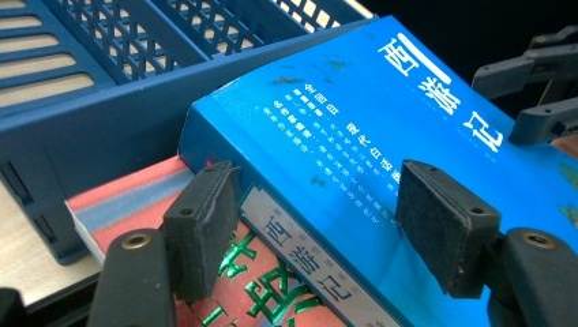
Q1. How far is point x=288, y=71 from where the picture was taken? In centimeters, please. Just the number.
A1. 13.2

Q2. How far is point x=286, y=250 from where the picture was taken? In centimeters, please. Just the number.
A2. 10.7

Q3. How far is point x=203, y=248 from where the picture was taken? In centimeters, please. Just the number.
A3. 6.6

